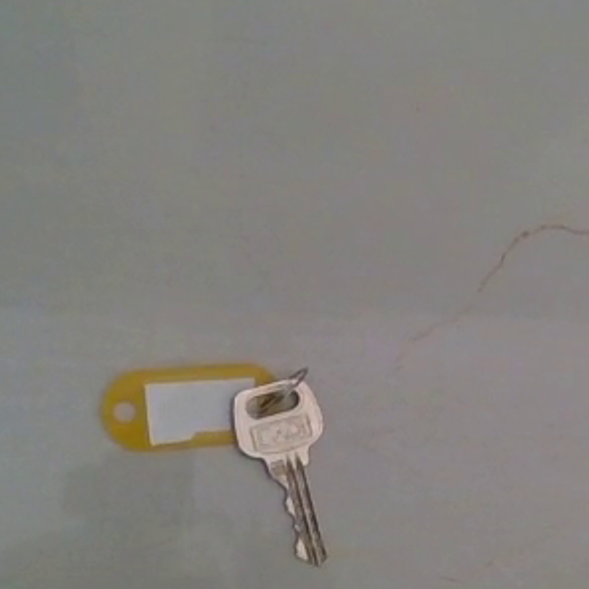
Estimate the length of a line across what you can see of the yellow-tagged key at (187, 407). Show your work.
True size: about 2.1 cm
Edge pixels: (185, 369), (191, 446)
Size in pixels = sqrt((191 - 185)^2 + (446 - 369)^2) = 77 px
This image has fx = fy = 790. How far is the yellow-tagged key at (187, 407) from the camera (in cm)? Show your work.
Distance from the camera = focal length * true size / size in pixels = 790 * 2.1 / 77 = 21.5 cm
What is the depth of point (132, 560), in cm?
20.6
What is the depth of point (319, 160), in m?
0.23
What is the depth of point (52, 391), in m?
0.20
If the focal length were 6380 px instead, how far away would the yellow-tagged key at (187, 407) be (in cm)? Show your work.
Distance from the camera = focal length * true size / size in pixels = 6380 * 2.1 / 77 = 174.0 cm
